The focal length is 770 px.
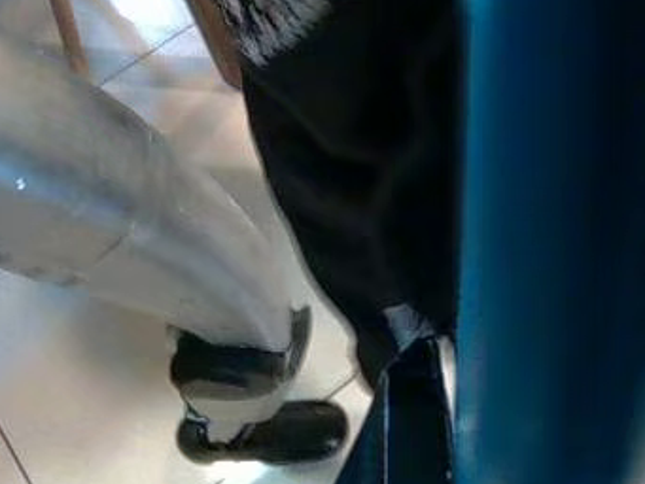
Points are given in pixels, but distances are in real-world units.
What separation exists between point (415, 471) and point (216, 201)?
1.275 feet

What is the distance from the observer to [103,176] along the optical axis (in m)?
0.38

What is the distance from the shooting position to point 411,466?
73 millimetres

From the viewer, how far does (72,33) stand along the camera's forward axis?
102.5 cm

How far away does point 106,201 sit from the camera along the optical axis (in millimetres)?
382

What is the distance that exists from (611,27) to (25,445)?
3.093 feet

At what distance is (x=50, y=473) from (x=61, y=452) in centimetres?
2.5

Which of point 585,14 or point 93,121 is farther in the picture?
point 93,121

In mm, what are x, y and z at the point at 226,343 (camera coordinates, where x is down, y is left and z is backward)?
(69, 66, -535)

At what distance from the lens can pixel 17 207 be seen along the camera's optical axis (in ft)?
1.19

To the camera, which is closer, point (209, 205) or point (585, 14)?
point (585, 14)

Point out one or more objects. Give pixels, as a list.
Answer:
- blue hanger (628, 154)

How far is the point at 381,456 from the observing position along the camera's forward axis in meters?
0.07

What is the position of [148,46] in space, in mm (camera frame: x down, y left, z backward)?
(-270, 237, -1079)

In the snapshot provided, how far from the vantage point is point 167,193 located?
0.41 metres

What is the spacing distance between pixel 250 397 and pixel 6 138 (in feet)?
0.95

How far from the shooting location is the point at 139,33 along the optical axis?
109.2 centimetres
